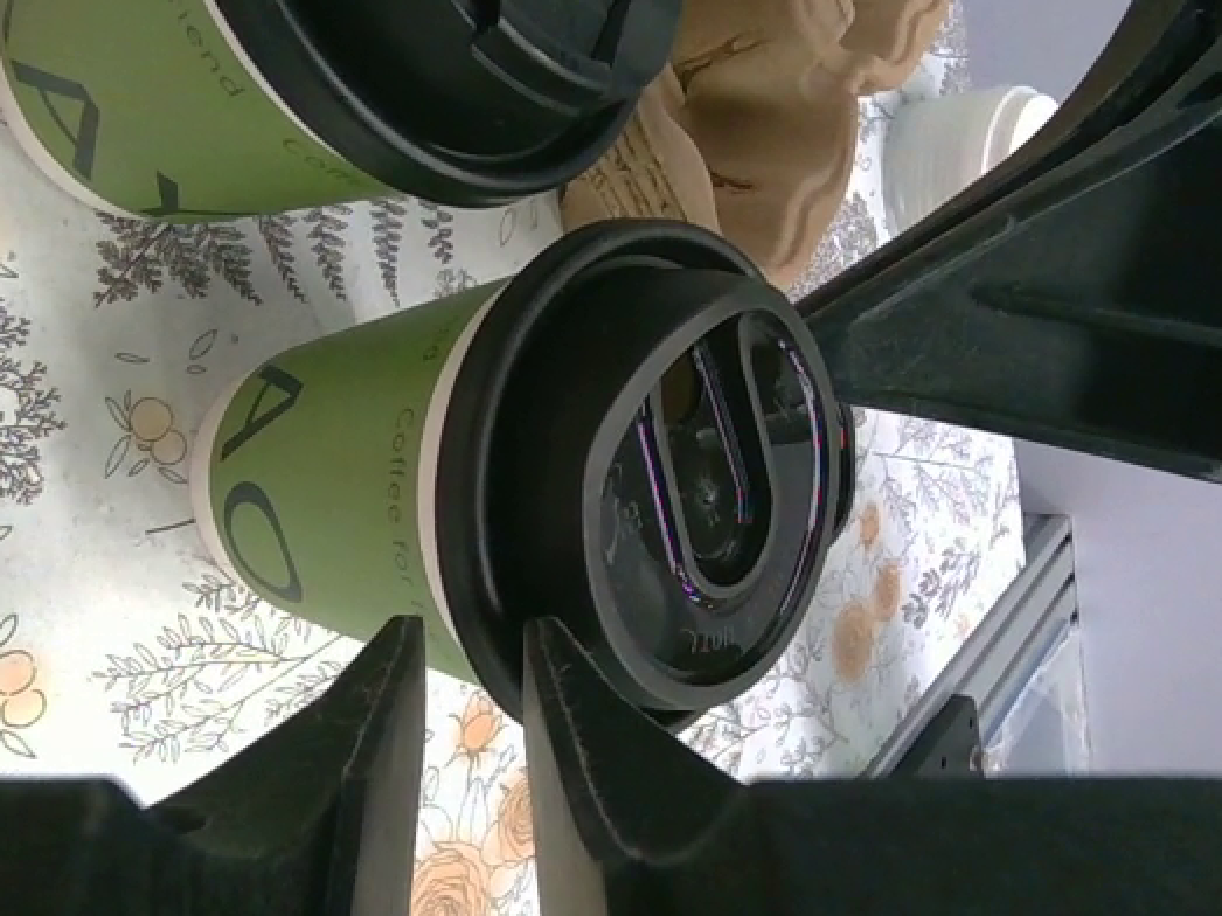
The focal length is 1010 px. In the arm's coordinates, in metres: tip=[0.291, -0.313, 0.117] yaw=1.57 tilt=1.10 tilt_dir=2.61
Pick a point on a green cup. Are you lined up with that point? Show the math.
Green cup: at (248, 71)
Going straight down, the gripper lands at: (476, 623)
Error right in the picture: about -0.034 m
Error up in the picture: about 0.075 m
Picture right, in the arm's axes = (cos(yaw), sin(yaw)) = (cos(1.57), sin(1.57)) = (0.001, 1.000)
Picture up, in the arm's axes = (-sin(yaw), cos(yaw)) = (-1.000, 0.001)
Move = error right * picture right + error up * picture up = -0.034 * (0.001, 1.000) + 0.075 * (-1.000, 0.001) = (-0.075, -0.034) m
Target = tip + move = (0.291, -0.313) + (-0.075, -0.034) = (0.216, -0.347) m
Distance to move = sqrt((-0.075)^2 + (-0.034)^2) = 0.082 m
Lined up (within 0.02 m)? 0.082 >= 0.02, so no
